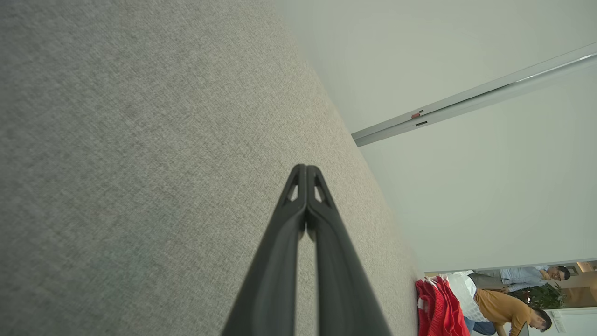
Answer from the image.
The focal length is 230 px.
Is the spot at pixel x=156, y=68 at less than 30 centimetres from the camera?
A: No B: Yes
B: Yes
Ranking the spot at pixel x=527, y=13 and the spot at pixel x=172, y=24 by distance from the camera, which comes out farther?
A: the spot at pixel x=527, y=13 B: the spot at pixel x=172, y=24
A: the spot at pixel x=527, y=13
In three-dimensional space, how far apart are the spot at pixel x=426, y=81 and the spot at pixel x=159, y=64?
A: 40.8 centimetres B: 66.8 centimetres
B: 66.8 centimetres
Check whether the distance from the camera to the spot at pixel x=367, y=78 exceeds 100 centimetres.
A: Yes B: No
B: No
How far is the spot at pixel x=426, y=81 from me, looking through this camera?
A: 94.9 centimetres B: 62.2 centimetres
B: 62.2 centimetres
If I drew a straight line from the spot at pixel x=527, y=13 to the spot at pixel x=172, y=24, how long would it be?
A: 132.6 centimetres B: 253.3 centimetres C: 69.4 centimetres
C: 69.4 centimetres
